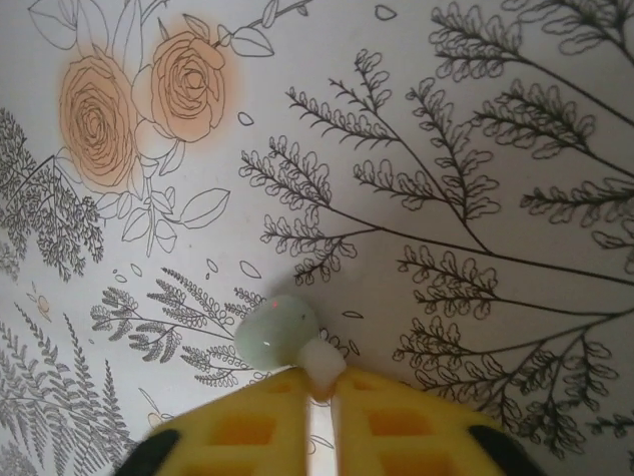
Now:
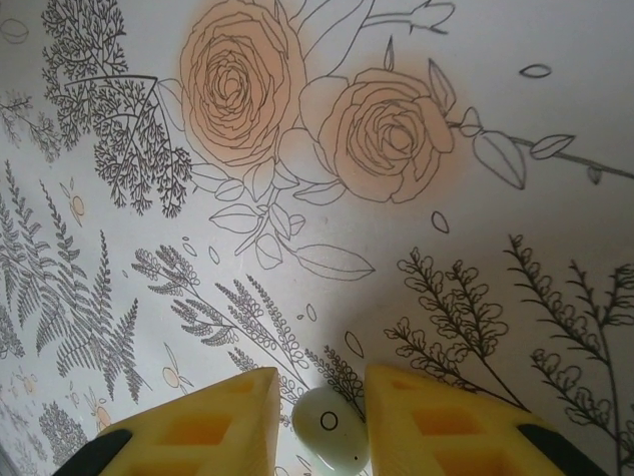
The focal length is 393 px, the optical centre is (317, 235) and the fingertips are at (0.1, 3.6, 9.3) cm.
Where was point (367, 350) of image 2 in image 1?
[259, 267]
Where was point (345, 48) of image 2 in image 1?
[139, 45]
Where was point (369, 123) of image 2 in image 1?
[174, 84]
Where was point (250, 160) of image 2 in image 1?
[126, 170]
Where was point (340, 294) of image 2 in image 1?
[220, 231]
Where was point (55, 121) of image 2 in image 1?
[9, 242]
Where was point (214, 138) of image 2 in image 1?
[100, 171]
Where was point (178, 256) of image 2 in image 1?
[116, 291]
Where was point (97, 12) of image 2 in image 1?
[7, 136]
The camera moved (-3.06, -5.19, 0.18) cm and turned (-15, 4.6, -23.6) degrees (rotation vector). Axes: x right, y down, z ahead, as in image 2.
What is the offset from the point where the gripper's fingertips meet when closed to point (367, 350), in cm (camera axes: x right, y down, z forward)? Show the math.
Match in image 1: (259, 267)
Lens distortion: small
Corrected for the turn = (259, 267) rotated by (15, -4.6, 23.6) degrees = (239, 132)
Parallax in y = 132 - 350 = -218 px
Pixels from centre = 132 - 235 = -103 px
Depth = (focal length * move down - pixels from centre * move ahead) / parallax = (393 * (-5.19) - (-103) * 0.18) / (-218) = (-2039.67 - (-18.54)) / (-218) = -2021.13 / (-218) = 9.3 cm
Right of the camera = (x - centre x) * depth / focal length = (367 - 317) * 9.3 / 393 = 1.2 cm
Down from the camera = (y - centre y) * depth / focal length = (350 - 235) * 9.3 / 393 = 2.7 cm
From the fingertips = (right, down, depth) - fingertips = (1.2, 2.7, 9.3) - (0.1, 3.6, 9.3) = (1.1, -0.9, 0.0) cm
Would closing now pinch that exact spot? yes
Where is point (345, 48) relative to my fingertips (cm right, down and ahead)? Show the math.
Match in image 1: (139, 45)
Lens distortion: small
Corrected for the turn = (139, 45) rotated by (15, -4.6, 23.6) degrees = (197, -197)
Parallax in y = -197 - 48 = -245 px
Pixels from centre = -197 - 235 = -432 px
Depth = (focal length * move down - pixels from centre * move ahead) / parallax = (393 * (-5.19) - (-432) * 0.18) / (-245) = (-2039.67 - (-77.76)) / (-245) = -1961.91 / (-245) = 8.0 cm
Right of the camera = (x - centre x) * depth / focal length = (345 - 317) * 8.0 / 393 = 0.6 cm
Down from the camera = (y - centre y) * depth / focal length = (48 - 235) * 8.0 / 393 = -3.8 cm
From the fingertips = (right, down, depth) - fingertips = (0.6, -3.8, 8.0) - (0.1, 3.6, 9.3) = (0.5, -7.4, -1.3) cm
Would closing now pinch that exact spot? no
